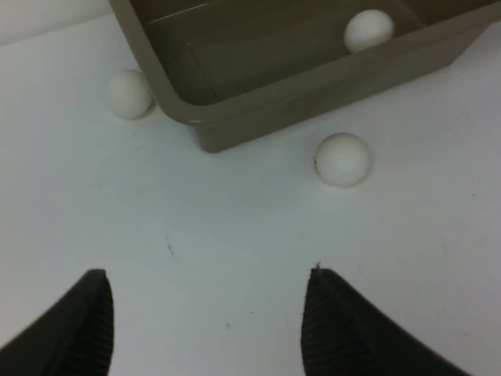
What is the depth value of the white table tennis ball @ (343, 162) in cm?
38.8 centimeters

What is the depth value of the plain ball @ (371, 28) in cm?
43.3 centimeters

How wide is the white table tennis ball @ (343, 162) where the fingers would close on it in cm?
4.1 centimeters

